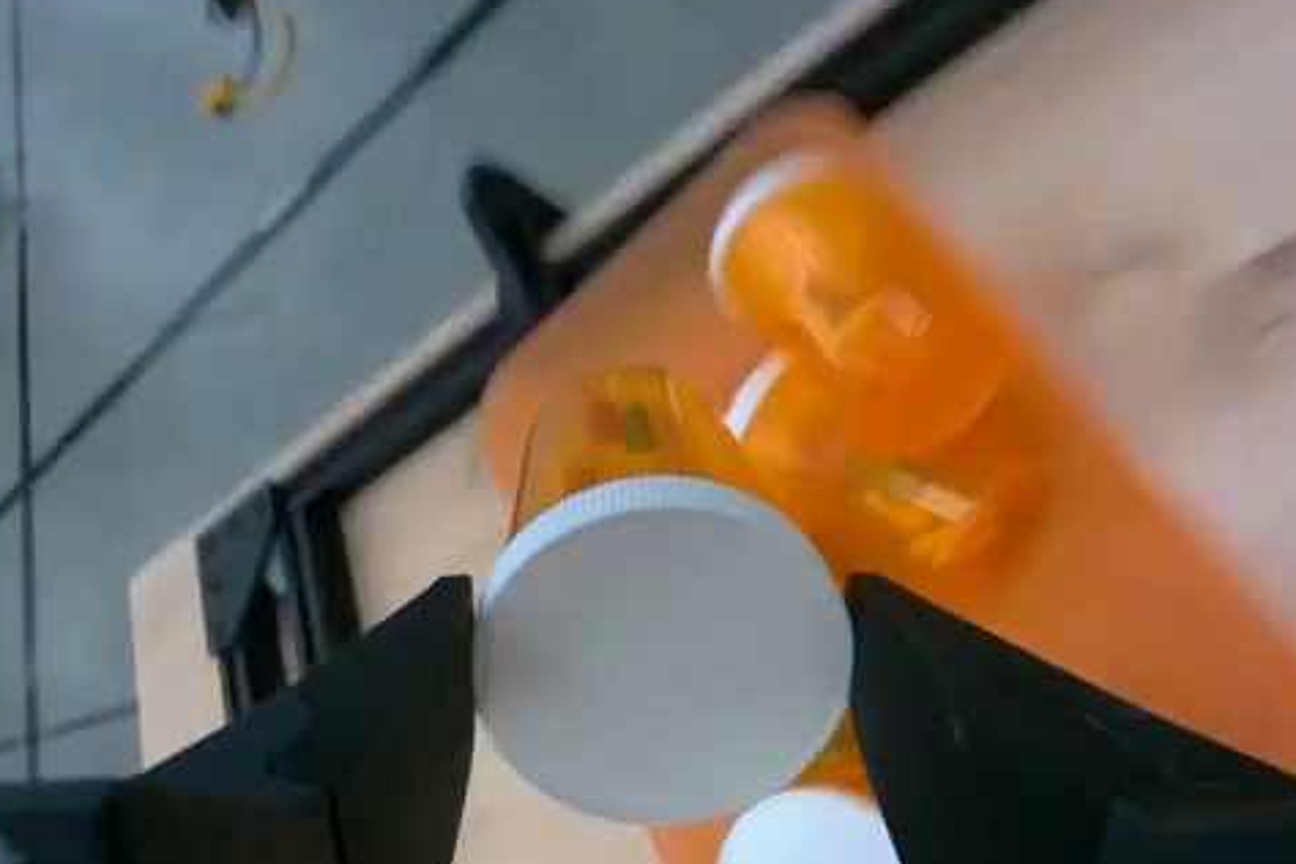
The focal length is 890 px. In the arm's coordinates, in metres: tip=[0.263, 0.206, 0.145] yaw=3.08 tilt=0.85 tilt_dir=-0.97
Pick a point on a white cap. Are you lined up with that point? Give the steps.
White cap: pixel (665, 619)
Going straight down, the gripper lands at: (670, 619)
Gap right in the picture ~ 0.003 m
Gap up in the picture ~ 0.000 m
Picture right, in the arm's axes = (cos(yaw), sin(yaw)) = (cos(3.08), sin(3.08)) = (-0.998, 0.062)
Picture up, in the arm's axes = (-sin(yaw), cos(yaw)) = (-0.062, -0.998)
Move = gap right * picture right + gap up * picture up = 0.003 * (-0.998, 0.062) + 0.000 * (-0.062, -0.998) = (-0.003, 0.000) m
New position = tip + move = (0.263, 0.206) + (-0.003, 0.000) = (0.260, 0.206) m
Length of the move = sqrt((-0.003)**2 + 0.000**2) = 0.003 m
Lined up (within 0.02 m)? 0.003 < 0.02, so yes
